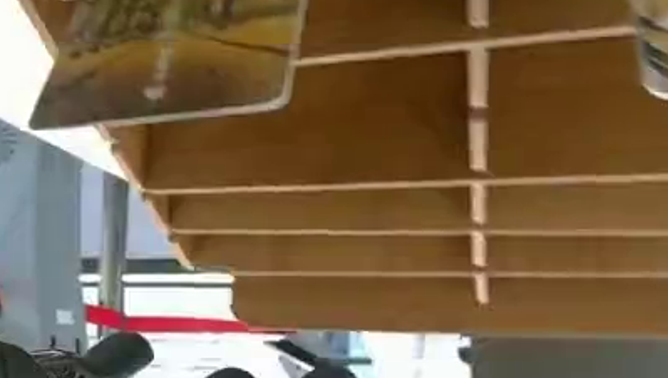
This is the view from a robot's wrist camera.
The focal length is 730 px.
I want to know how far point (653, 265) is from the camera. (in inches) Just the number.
9.5
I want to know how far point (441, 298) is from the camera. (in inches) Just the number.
10.8
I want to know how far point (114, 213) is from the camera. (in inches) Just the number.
79.1
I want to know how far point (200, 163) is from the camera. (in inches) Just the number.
8.8
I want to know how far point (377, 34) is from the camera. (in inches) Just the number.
6.8
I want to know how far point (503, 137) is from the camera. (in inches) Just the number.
8.3
